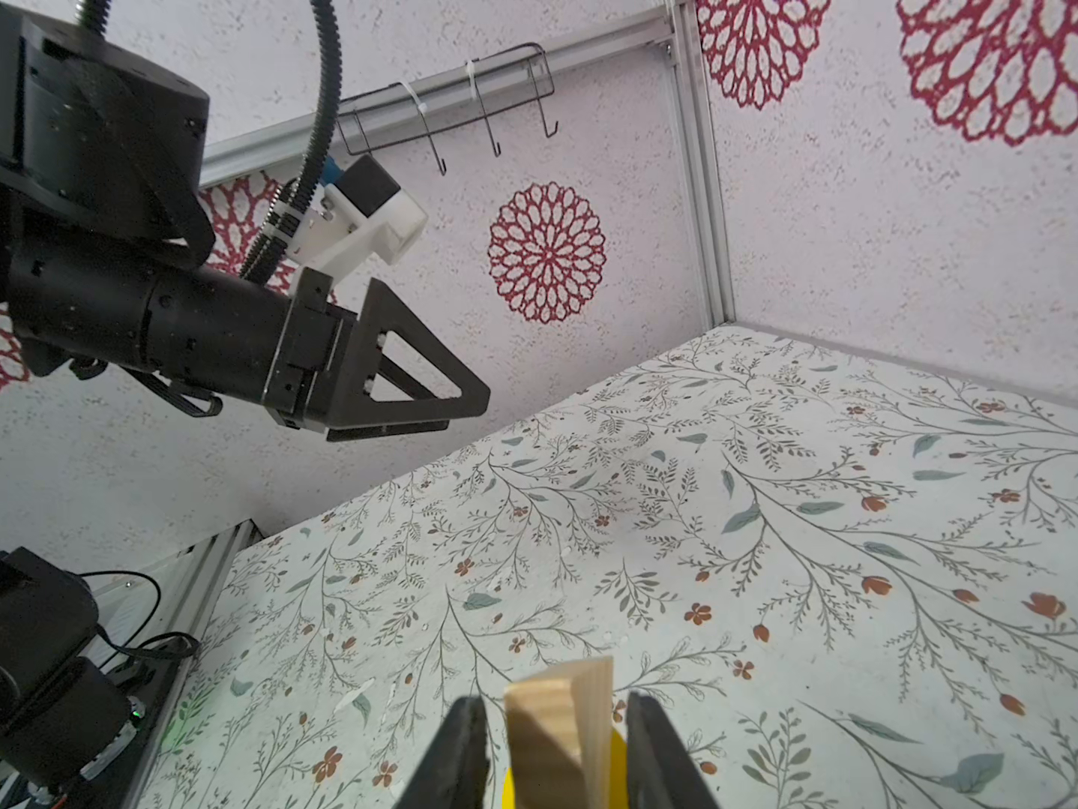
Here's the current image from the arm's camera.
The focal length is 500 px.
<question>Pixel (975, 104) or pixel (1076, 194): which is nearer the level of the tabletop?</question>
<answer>Pixel (1076, 194).</answer>
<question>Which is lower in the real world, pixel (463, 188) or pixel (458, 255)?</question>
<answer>Pixel (458, 255).</answer>
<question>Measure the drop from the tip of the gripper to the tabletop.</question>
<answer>6.9in.</answer>
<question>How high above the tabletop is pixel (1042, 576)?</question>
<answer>0.0in.</answer>
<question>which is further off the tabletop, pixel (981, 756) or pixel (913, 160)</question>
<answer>Pixel (913, 160).</answer>
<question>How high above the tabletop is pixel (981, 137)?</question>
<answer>6.9in.</answer>
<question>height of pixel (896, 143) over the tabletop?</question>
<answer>7.1in.</answer>
